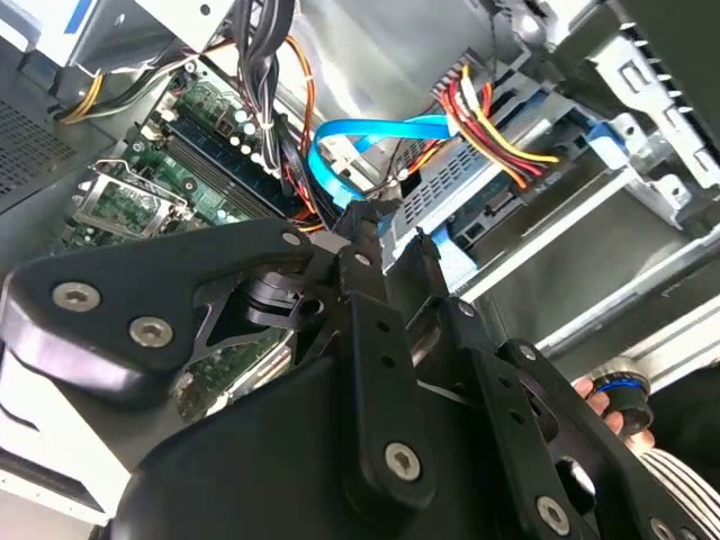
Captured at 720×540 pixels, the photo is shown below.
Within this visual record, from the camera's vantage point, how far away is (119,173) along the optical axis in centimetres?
31.6

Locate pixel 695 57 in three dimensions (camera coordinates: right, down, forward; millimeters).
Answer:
(108, -67, 142)

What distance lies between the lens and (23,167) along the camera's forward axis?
0.254 meters

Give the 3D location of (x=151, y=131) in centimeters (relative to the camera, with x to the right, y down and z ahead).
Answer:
(-13.8, -9.2, 29.7)

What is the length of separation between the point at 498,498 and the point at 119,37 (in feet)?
0.687

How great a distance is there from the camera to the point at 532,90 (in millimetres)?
215

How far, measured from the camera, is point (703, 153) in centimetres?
16.2

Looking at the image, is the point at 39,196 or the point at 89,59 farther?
the point at 39,196

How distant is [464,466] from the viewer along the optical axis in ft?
0.247

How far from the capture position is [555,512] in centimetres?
6.6

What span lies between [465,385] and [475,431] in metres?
0.012

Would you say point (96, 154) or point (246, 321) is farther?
point (96, 154)

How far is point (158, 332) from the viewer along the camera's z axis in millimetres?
68

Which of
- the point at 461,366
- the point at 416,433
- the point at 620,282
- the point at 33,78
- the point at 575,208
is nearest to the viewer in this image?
the point at 416,433

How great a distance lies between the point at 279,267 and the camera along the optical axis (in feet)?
0.336

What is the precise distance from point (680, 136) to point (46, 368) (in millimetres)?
197

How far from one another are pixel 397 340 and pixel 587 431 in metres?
0.048

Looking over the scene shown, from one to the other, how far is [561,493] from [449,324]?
0.049m

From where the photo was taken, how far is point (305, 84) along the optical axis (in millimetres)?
305

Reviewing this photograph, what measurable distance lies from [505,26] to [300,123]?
0.498 feet

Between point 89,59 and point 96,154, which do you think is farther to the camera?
point 96,154

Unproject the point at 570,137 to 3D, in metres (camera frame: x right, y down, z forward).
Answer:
(0.085, -0.052, 0.177)

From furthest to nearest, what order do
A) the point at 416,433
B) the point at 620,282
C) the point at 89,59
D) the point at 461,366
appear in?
the point at 620,282 → the point at 89,59 → the point at 461,366 → the point at 416,433
